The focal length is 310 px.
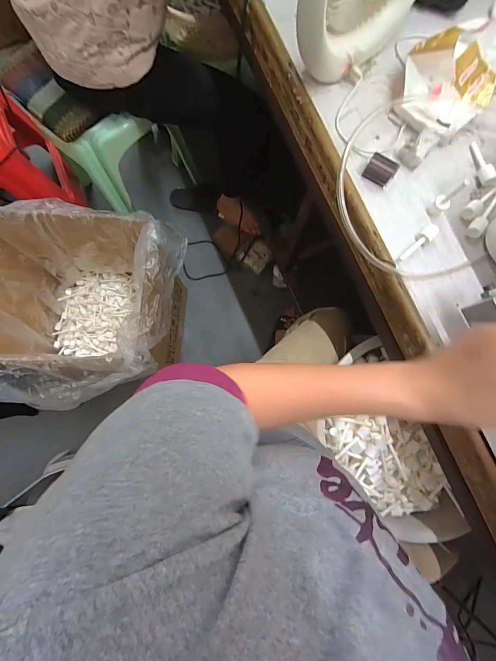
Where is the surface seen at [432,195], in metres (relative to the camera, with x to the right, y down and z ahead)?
(0.256, -0.187, 0.431)

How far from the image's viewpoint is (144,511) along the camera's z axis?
0.132 meters

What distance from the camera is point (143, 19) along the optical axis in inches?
21.88

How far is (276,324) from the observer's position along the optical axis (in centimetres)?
112.2

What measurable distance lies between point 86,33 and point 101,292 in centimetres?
61.1

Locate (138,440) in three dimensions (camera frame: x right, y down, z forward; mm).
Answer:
(-61, 61, 173)

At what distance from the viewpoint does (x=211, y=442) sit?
189 mm

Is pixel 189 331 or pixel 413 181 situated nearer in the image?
pixel 413 181

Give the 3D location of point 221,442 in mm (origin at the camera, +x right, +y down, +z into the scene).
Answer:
(-17, 71, 196)

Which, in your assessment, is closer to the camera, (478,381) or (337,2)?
(478,381)

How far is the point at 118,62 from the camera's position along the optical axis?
0.586m

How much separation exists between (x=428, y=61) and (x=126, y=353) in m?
0.654

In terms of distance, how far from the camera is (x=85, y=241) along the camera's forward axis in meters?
0.751

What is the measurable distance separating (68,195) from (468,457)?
3.912ft

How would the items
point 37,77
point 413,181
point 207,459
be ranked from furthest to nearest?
point 37,77, point 413,181, point 207,459

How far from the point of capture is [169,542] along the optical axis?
12.0 cm

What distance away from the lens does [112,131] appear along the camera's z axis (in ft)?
2.473

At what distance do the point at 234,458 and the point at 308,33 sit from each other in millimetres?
469

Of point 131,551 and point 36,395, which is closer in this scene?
point 131,551

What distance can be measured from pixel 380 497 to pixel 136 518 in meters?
0.573

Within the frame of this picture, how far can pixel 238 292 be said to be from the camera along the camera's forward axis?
1154 mm

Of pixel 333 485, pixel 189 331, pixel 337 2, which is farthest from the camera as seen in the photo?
pixel 189 331

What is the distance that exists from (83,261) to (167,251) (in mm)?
299
